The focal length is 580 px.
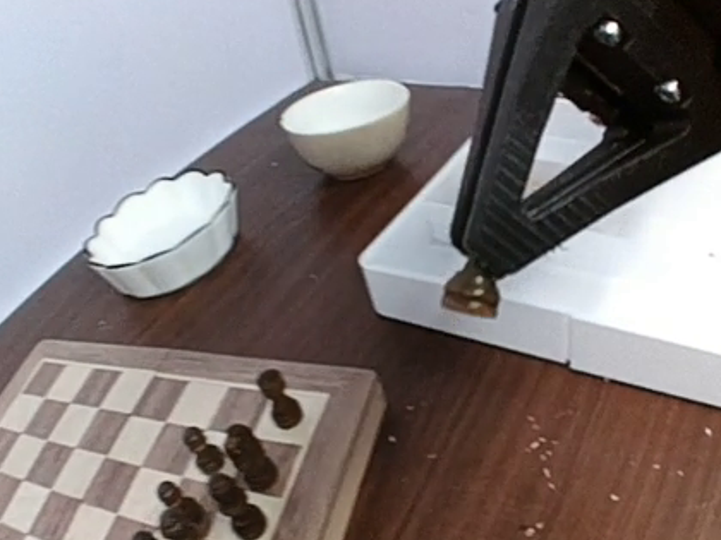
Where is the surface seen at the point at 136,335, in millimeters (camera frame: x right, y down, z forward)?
(-174, 47, 425)

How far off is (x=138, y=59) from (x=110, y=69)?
38 millimetres

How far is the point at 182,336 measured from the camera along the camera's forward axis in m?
0.408

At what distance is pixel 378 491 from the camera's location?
27.4cm

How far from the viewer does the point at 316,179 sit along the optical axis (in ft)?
1.797

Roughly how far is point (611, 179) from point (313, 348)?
263mm

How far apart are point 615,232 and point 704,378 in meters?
0.150

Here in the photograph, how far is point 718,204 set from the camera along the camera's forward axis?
35.3 centimetres

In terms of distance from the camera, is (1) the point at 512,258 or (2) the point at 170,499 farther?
(2) the point at 170,499

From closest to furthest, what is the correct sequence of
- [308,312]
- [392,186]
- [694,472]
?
[694,472] < [308,312] < [392,186]

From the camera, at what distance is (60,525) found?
10.56 inches

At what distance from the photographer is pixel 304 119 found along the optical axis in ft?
1.747

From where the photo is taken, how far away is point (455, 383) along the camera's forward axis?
1.040 ft

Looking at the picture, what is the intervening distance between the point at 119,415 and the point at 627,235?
0.353 meters

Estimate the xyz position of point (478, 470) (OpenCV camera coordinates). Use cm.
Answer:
(5.7, 9.9, 26.9)

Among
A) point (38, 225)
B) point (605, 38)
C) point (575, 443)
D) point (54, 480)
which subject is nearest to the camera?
point (605, 38)

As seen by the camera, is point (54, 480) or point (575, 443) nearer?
point (575, 443)

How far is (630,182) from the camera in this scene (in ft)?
0.430

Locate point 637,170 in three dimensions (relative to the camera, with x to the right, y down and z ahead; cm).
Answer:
(6.7, -2.6, 12.9)

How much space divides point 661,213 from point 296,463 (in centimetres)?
30.5

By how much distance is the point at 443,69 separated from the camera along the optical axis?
2.444ft

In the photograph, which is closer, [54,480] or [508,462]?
[508,462]

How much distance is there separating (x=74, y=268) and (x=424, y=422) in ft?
1.362
